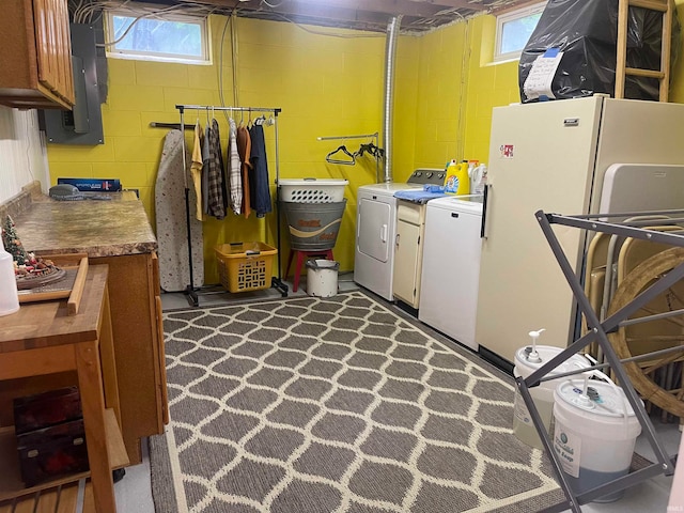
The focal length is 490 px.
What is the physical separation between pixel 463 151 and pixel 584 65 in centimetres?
174

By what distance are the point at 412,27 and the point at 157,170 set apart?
2543 mm

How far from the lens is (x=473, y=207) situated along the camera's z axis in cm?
292

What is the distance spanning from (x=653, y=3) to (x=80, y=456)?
3.01 metres

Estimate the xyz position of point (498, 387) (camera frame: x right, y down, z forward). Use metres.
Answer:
(0.82, 0.68, 2.59)

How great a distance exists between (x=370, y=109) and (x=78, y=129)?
2.44 m

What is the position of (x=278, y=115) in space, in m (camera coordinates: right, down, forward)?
(-0.55, -1.22, 4.28)

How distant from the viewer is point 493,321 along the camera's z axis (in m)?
2.78

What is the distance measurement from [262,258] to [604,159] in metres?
2.53

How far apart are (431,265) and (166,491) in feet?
6.96

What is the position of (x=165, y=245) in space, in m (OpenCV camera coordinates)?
(-1.44, -0.09, 4.03)

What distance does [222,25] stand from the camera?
396cm

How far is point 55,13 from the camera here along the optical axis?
193cm

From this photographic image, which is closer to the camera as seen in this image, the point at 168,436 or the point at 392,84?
the point at 168,436

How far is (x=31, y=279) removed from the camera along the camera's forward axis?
1.37 meters

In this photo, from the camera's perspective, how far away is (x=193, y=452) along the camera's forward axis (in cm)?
201

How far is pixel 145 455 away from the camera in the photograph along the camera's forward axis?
6.56 ft

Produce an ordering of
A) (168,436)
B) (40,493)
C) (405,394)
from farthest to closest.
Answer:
1. (405,394)
2. (168,436)
3. (40,493)

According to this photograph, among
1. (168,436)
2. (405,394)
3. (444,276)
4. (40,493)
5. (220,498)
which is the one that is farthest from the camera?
(444,276)

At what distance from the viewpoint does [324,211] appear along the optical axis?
13.2 ft

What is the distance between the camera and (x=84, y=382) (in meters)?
1.15

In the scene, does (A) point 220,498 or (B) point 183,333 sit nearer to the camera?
(A) point 220,498
